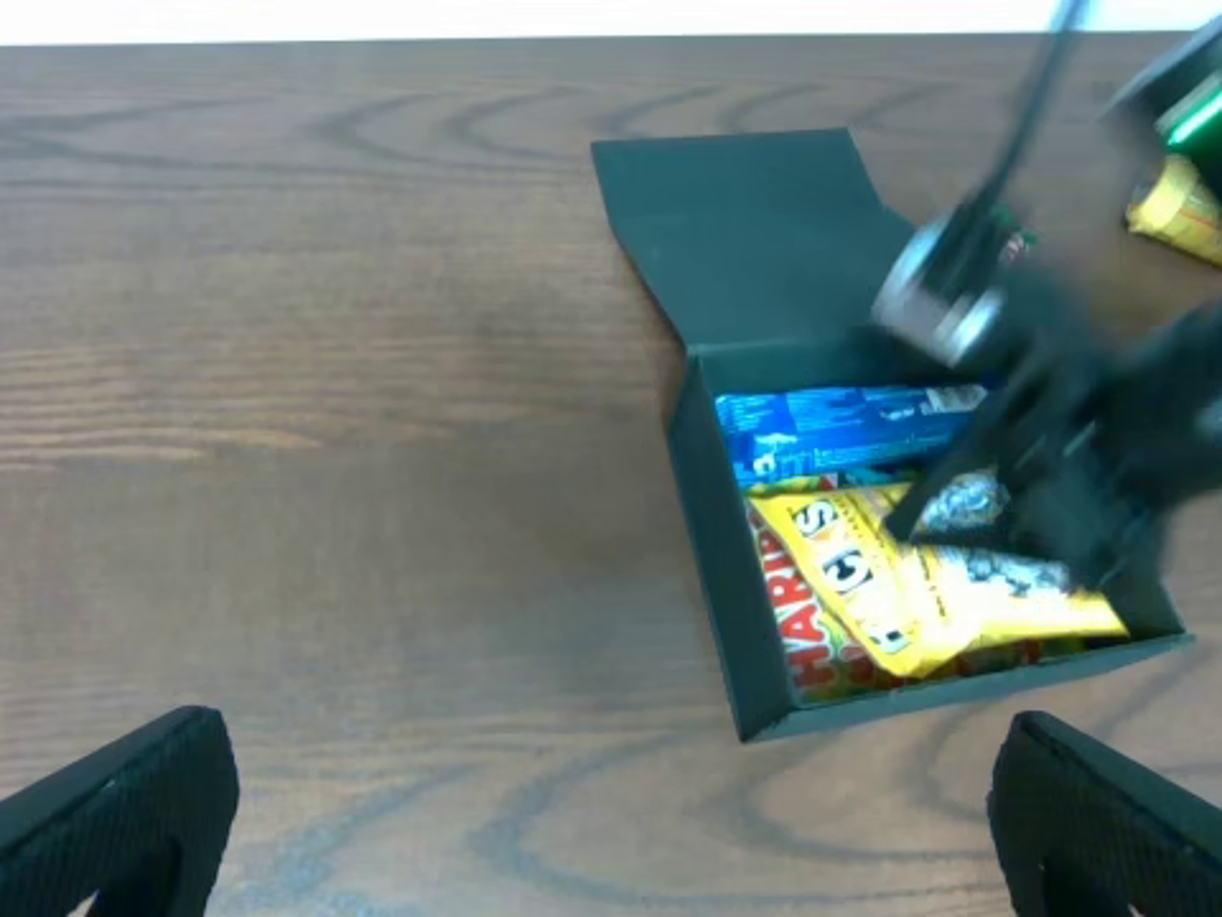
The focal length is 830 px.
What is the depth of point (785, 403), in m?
0.449
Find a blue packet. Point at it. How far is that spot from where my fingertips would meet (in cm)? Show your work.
Where the fingertips would meet: at (598, 752), depth ≈ 9.5 cm
Blue packet: at (813, 431), depth ≈ 44.5 cm
Ahead = object depth − fingertip depth = 44.5 − 9.5 = 35.0 cm
Right of the fingertips ≈ 11.2 cm
Down from the fingertips ≈ -4.9 cm
Total distance = √(ahead² + right² + down²) = √(35.0² + 11.2² + (-4.9)²) = 37.1 cm
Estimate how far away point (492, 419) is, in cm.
47.9
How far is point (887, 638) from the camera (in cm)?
38.5
